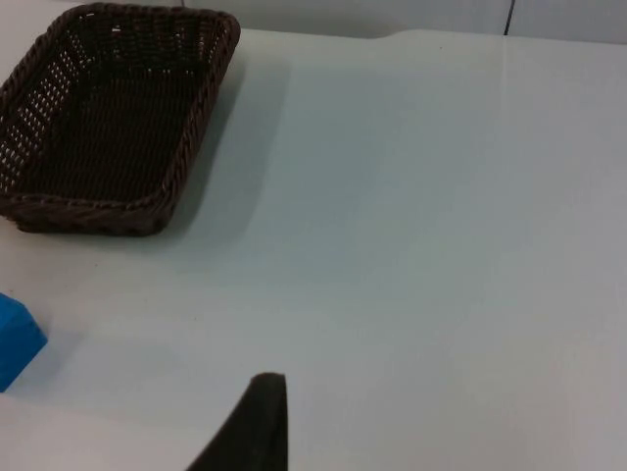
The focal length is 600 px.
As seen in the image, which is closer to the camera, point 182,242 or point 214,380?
point 214,380

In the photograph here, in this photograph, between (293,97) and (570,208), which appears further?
(293,97)

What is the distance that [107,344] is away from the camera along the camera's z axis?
44.8 cm

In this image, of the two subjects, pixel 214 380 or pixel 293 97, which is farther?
pixel 293 97

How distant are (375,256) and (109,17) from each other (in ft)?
1.280

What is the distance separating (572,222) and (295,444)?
12.09 inches

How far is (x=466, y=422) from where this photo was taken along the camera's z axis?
402 mm

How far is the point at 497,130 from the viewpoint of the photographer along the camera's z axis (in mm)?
602

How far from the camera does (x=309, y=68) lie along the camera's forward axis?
2.234ft

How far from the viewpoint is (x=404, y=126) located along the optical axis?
61.0 cm

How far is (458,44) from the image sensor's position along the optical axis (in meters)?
0.706

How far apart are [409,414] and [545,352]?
0.371ft

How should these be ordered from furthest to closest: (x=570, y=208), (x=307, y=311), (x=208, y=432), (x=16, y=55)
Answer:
1. (x=16, y=55)
2. (x=570, y=208)
3. (x=307, y=311)
4. (x=208, y=432)

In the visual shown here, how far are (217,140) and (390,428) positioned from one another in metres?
0.338

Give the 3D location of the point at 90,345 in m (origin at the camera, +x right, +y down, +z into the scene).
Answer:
(-0.165, 0.069, 0.447)

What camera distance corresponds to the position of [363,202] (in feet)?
1.772

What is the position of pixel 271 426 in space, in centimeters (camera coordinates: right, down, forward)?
(-0.6, 2.6, 9.1)

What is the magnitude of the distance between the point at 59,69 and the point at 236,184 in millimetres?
226

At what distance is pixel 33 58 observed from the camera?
575 millimetres

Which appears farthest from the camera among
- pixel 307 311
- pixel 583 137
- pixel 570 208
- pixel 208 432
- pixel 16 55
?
pixel 16 55

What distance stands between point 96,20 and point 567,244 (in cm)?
51.8

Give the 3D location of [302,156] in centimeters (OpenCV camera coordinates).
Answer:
(-1.0, -9.4, 58.2)

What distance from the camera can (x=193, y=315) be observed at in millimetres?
463
